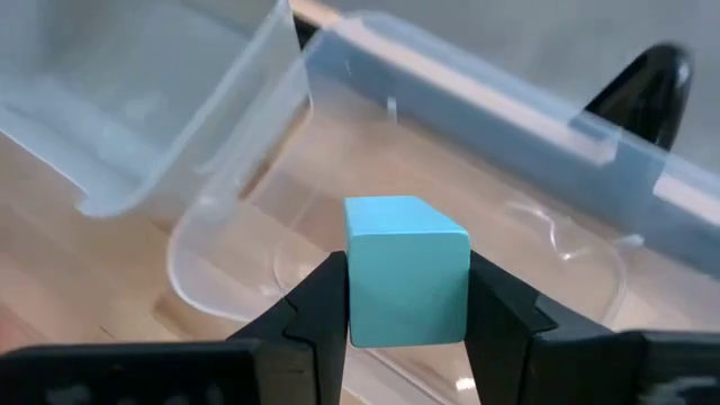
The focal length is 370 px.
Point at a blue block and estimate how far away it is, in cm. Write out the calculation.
Location: (408, 245)
Opposite edges: (348, 273), (469, 267)
Size in the image = √((469 − 348)² + (273 − 267)²) = 121 px
True size ≈ 2.9 cm
Depth = focal length × true size ÷ size in the image = 370 × 2.9 ÷ 121 = 8.9 cm
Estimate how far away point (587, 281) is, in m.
0.201
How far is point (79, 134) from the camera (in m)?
0.255
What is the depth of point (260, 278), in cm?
22.0
